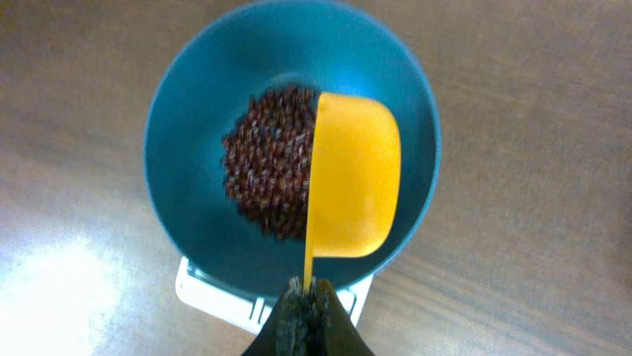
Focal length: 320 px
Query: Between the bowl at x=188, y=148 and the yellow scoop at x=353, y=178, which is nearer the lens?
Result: yellow scoop
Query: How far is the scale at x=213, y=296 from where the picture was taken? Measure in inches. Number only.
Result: 10.5
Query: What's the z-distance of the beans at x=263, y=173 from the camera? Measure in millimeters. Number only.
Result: 236
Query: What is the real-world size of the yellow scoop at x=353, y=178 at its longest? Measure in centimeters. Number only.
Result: 5.3
